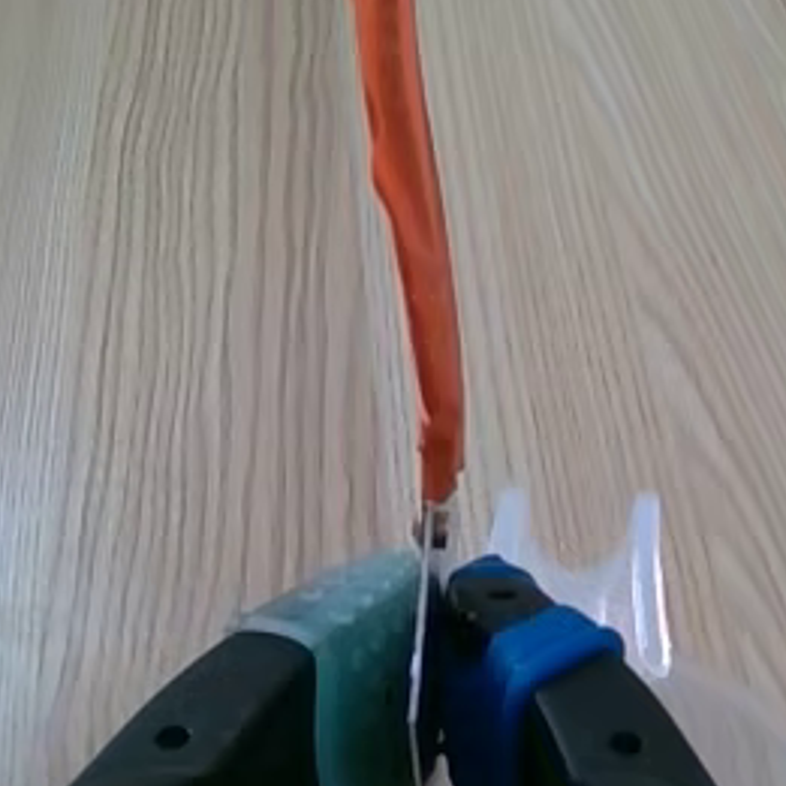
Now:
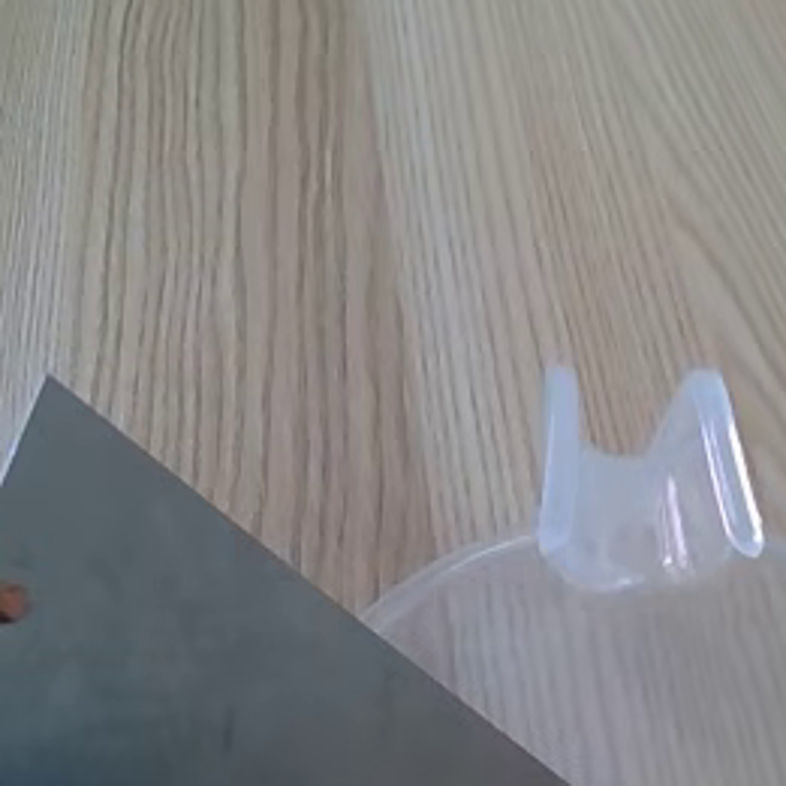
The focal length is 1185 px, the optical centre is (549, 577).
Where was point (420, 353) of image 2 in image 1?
[392, 448]
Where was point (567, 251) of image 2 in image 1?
[537, 342]
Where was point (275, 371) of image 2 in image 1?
[256, 468]
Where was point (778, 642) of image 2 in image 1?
[725, 727]
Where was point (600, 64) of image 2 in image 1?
[575, 155]
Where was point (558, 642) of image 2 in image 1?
hidden
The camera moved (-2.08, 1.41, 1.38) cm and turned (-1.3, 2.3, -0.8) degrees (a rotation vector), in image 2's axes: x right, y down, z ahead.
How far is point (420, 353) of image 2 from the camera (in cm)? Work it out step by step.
Match in image 1: (392, 448)
Lens distortion: small
With the camera's turn undone = (392, 448) rotated by (1.3, -2.3, 0.8) degrees = (345, 417)
Parallax in x = 345 - 420 = -75 px
Pixels from centre = 345 - 549 = -204 px
Depth = (focal length * move right - pixels from centre * move ahead) / parallax = (1185 * (-2.08) - (-204) * 1.38) / (-75) = (-2464.8 - (-281.52)) / (-75) = -2183.28 / (-75) = 29.1 cm
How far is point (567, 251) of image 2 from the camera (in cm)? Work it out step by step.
Match in image 1: (537, 342)
Lens distortion: small
With the camera's turn undone = (537, 342) rotated by (1.3, -2.3, 0.8) degrees = (493, 313)
Parallax in x = 493 - 567 = -74 px
Pixels from centre = 493 - 549 = -56 px
Depth = (focal length * move right - pixels from centre * move ahead) / parallax = (1185 * (-2.08) - (-56) * 1.38) / (-74) = (-2464.8 - (-77.28)) / (-74) = -2387.52 / (-74) = 32.3 cm
